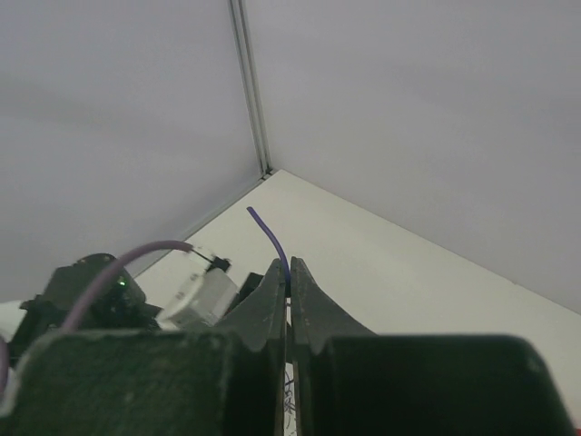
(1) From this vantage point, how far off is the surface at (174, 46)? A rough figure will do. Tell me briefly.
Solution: Close to 75 cm.
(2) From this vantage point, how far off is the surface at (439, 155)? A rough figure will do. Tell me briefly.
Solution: Close to 70 cm.
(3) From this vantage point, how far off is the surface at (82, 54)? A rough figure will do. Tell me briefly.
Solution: Close to 63 cm.
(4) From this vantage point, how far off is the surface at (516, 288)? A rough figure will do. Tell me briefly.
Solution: Close to 75 cm.
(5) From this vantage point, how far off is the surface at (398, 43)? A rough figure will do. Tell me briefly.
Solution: Close to 62 cm.
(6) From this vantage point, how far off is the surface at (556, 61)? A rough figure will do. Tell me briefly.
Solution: Close to 49 cm.
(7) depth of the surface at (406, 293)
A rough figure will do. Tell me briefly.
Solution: Close to 77 cm.
